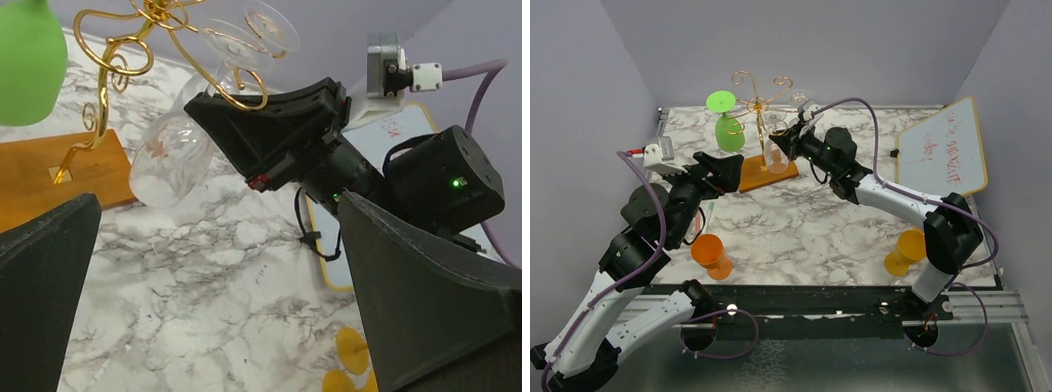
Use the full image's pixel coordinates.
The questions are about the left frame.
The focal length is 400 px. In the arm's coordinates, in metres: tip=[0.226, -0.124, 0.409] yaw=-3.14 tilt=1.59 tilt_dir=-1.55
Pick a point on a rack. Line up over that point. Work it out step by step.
Rack: at (152, 2)
Going straight down, the gripper lands at: (12, 389)
Gap right in the picture ≈ -0.030 m (as if seen from straight overhead; perspective puts the point's pixel right of the landing spot)
Gap up in the picture ≈ 0.235 m
Picture right, in the arm's axes = (cos(yaw), sin(yaw)) = (cos(-3.14), sin(-3.14)) = (-1.000, -0.002)
Picture up, in the arm's axes = (-sin(yaw), cos(yaw)) = (0.002, -1.000)
Move = gap right × picture right + gap up × picture up = -0.030 × (-1.000, -0.002) + 0.235 × (0.002, -1.000) = (0.030, -0.235) m
Goal = tip + move = (0.226, -0.124) + (0.030, -0.235) = (0.256, -0.359) m
Length of the move = √(0.030² + (-0.235)²) = 0.237 m
Lined up before the move (within 0.02 m)? 0.237 ≥ 0.02, so no
